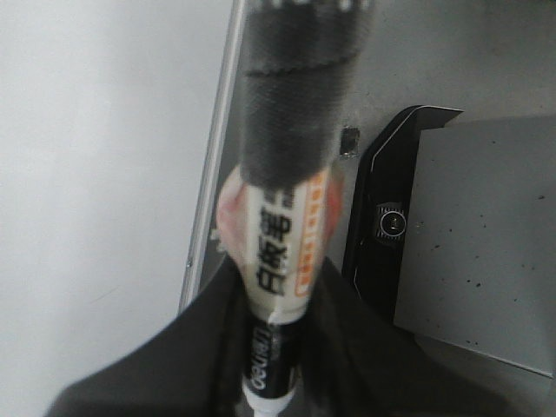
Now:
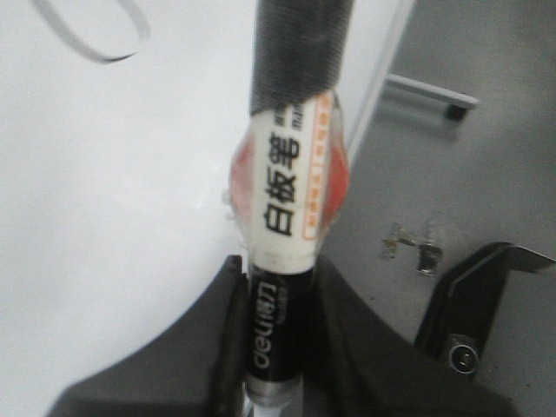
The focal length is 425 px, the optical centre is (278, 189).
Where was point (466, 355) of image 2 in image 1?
[395, 220]
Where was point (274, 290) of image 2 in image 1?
moved
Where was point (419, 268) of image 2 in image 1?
[341, 152]
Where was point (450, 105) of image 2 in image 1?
out of view
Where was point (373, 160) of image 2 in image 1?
hidden
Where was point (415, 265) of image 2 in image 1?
[338, 151]
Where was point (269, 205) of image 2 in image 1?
moved
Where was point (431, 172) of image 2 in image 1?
hidden
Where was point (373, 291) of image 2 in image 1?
hidden
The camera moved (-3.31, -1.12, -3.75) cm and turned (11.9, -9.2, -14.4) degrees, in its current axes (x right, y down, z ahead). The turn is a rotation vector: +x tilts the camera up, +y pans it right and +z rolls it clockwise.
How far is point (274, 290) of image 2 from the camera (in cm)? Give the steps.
Match in image 1: it moved, so can't triangulate
Estimated depth ≈ 9.9 cm
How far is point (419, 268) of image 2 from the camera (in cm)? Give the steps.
Match in image 1: (341, 152)
Lens distortion: small
Corrected for the turn = (341, 152) rotated by (-11.9, 9.2, 14.4) degrees = (410, 267)
Parallax in x = 410 - 419 = -9 px, too small to triangulate
Estimated depth ≈ 106.0 cm
